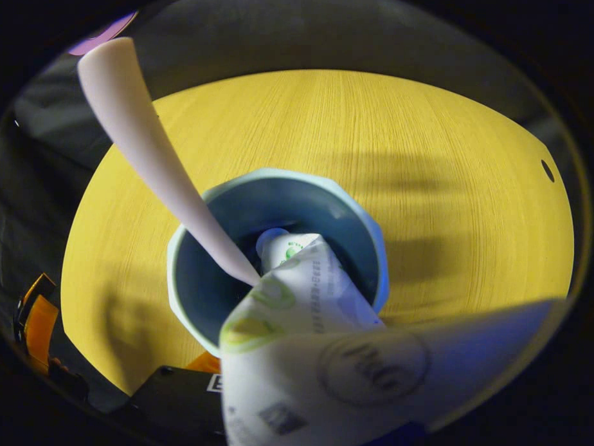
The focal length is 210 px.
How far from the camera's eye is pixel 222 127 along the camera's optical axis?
0.848ft

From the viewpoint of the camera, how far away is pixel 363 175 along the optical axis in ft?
0.663

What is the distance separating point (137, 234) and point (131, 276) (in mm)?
68

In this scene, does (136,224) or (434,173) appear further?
(136,224)

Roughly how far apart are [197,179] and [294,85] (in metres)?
0.234

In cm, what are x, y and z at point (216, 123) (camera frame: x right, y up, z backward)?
(-11.8, 17.3, -26.4)

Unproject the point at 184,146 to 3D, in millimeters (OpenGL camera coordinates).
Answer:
(-168, 135, -261)

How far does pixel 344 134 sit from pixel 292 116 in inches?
3.10

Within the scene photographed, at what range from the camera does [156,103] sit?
35.7cm

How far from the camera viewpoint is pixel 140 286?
198 mm

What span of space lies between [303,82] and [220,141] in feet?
0.614

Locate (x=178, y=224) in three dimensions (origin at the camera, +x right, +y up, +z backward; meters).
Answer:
(-0.140, -0.001, -0.216)

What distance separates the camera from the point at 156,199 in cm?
23.6

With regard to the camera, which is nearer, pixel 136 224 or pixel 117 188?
pixel 136 224

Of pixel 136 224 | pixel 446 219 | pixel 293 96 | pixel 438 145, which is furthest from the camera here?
pixel 293 96

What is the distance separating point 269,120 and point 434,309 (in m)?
0.317

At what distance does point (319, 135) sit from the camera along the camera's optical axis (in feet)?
0.743

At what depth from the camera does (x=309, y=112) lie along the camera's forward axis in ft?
0.795

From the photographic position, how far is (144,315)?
185 mm

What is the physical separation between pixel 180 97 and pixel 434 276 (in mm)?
577

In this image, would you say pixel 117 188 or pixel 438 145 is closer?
pixel 438 145

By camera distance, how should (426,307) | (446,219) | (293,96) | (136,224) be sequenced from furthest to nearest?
(293,96) → (136,224) → (446,219) → (426,307)

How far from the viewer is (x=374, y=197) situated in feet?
0.633
